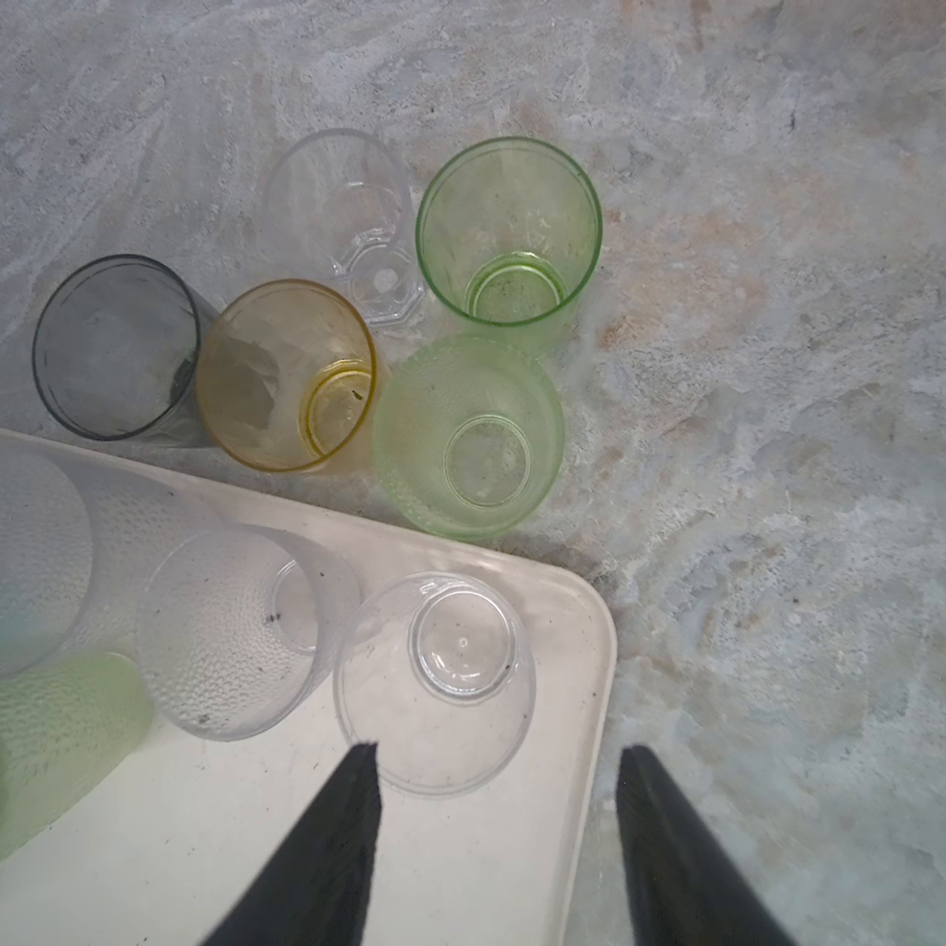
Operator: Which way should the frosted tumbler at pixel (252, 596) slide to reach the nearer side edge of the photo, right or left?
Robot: left
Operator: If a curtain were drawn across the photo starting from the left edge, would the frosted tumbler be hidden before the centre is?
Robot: yes
